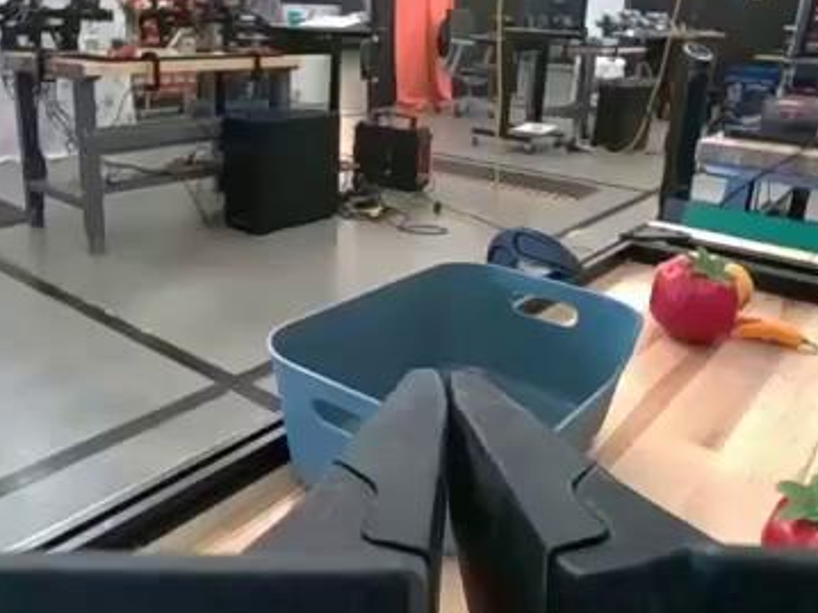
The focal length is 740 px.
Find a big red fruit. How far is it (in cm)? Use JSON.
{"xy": [693, 288], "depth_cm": 58.1}
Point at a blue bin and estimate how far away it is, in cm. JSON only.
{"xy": [440, 320], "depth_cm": 50.8}
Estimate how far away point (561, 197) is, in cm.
489.6
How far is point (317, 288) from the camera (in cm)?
325.0
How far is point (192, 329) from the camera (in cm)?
280.8
